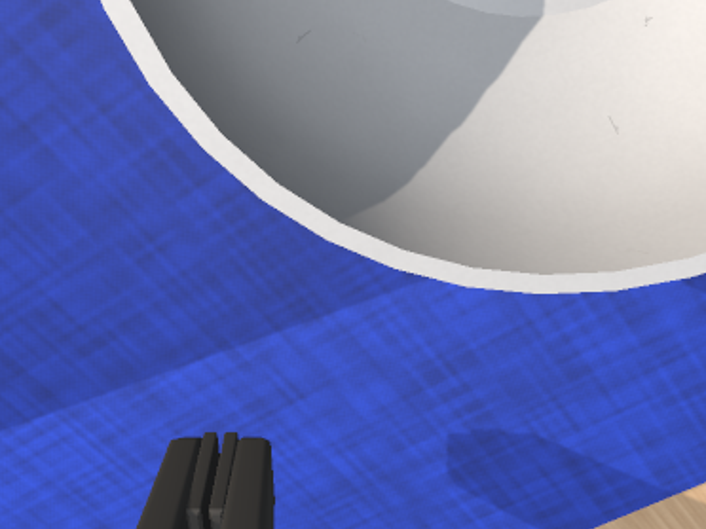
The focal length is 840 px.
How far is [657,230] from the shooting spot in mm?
109

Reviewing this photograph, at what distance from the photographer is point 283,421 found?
175 millimetres

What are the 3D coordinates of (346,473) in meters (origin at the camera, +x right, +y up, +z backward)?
(-0.001, -0.044, -0.183)

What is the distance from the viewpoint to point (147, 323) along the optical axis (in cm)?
16.1

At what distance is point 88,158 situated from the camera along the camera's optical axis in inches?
5.55

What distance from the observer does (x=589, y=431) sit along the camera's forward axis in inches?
6.91

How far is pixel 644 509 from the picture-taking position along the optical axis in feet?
0.624

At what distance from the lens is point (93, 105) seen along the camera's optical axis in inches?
5.33

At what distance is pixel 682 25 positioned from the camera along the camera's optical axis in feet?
0.385

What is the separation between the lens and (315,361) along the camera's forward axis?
16.6 cm
